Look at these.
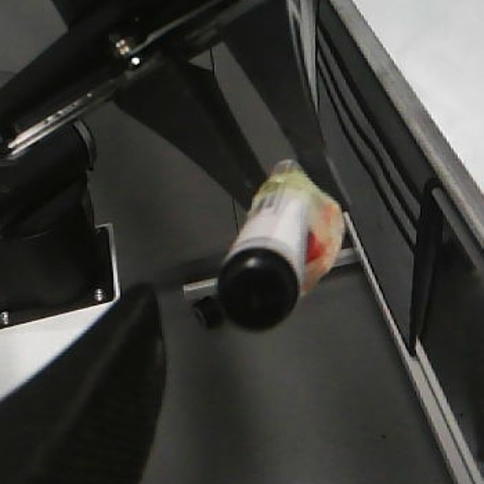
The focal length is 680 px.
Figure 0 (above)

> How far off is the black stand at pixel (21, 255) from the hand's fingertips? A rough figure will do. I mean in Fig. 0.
41 centimeters
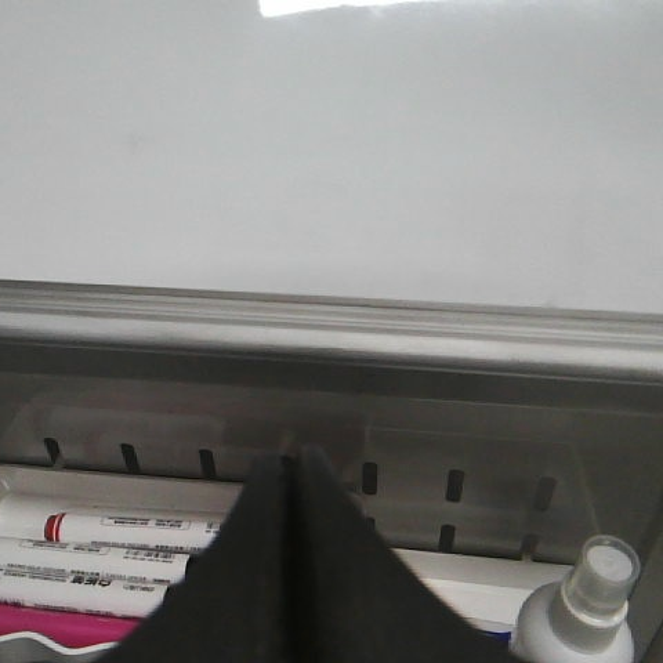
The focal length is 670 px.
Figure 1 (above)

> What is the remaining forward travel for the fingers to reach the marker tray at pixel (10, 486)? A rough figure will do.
20 centimeters
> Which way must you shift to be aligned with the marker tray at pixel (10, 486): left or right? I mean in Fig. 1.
left
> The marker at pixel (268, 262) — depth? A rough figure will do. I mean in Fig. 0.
11 centimeters
